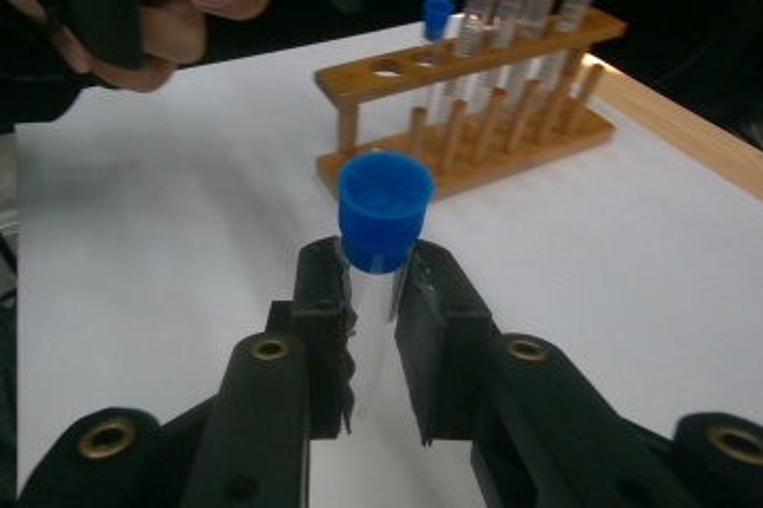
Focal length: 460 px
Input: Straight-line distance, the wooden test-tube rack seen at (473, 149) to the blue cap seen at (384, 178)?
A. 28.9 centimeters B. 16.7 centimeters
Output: A
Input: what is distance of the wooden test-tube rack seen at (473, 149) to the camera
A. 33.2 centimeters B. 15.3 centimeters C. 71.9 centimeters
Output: A
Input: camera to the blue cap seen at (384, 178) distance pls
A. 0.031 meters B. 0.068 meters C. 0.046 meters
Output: B
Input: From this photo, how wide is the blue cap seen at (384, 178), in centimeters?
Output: 1.2 centimeters
